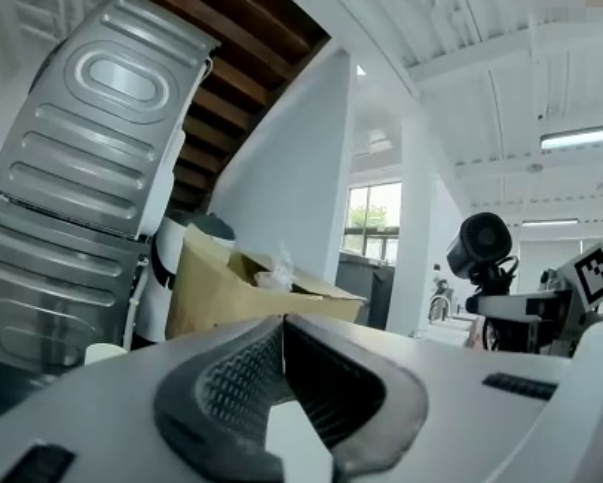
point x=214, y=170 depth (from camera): 197.7 centimeters
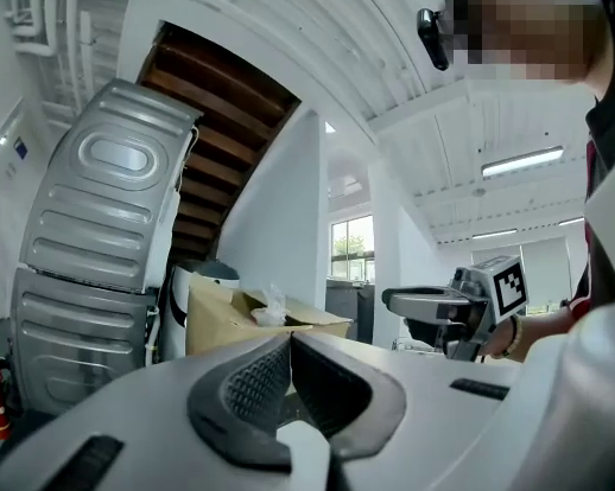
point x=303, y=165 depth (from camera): 132.0 centimeters
